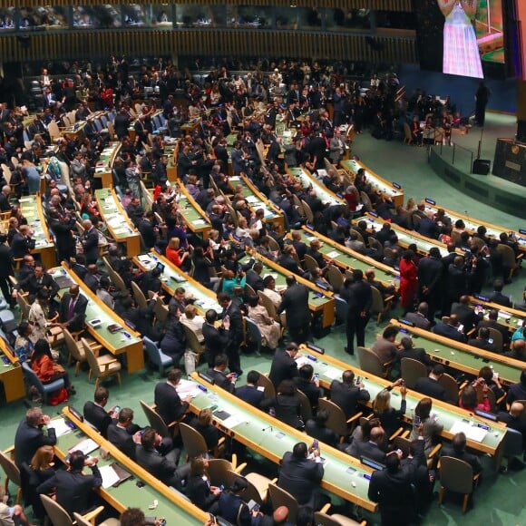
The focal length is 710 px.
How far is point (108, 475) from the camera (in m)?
8.000
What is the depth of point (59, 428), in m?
8.953
